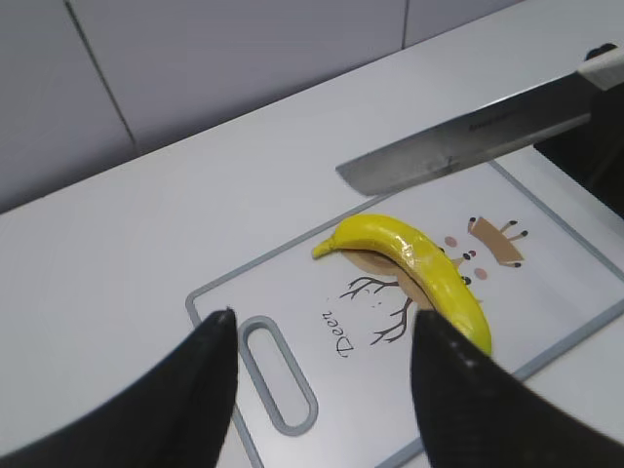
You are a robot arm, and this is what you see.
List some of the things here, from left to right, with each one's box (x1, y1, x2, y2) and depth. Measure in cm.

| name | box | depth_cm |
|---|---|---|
| white cutting board | [194, 165, 624, 468] | 39.9 |
| yellow banana | [312, 214, 491, 355] | 42.7 |

